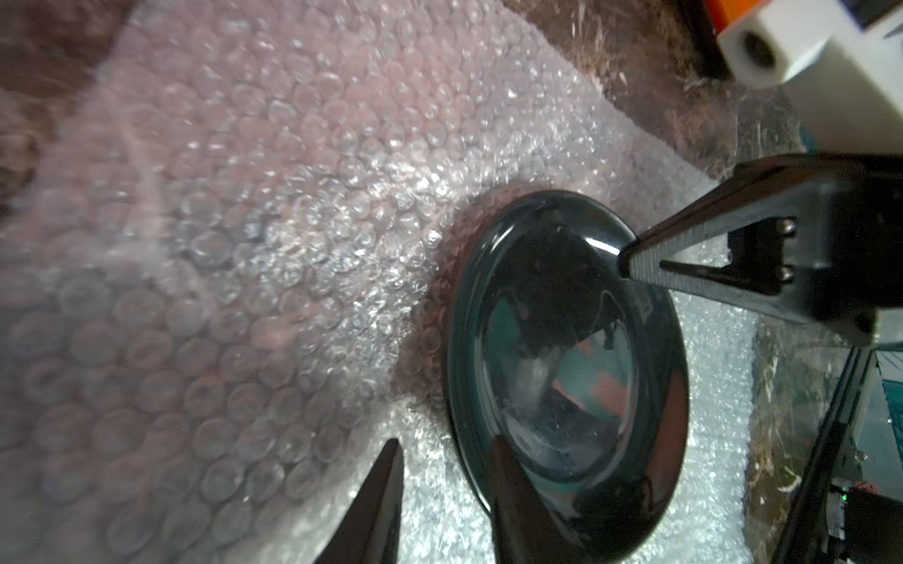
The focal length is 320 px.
**Question:** From the tips of the fingers, how far is it to the bubble wrap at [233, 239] in centimeters?
**Answer:** 9.1 cm.

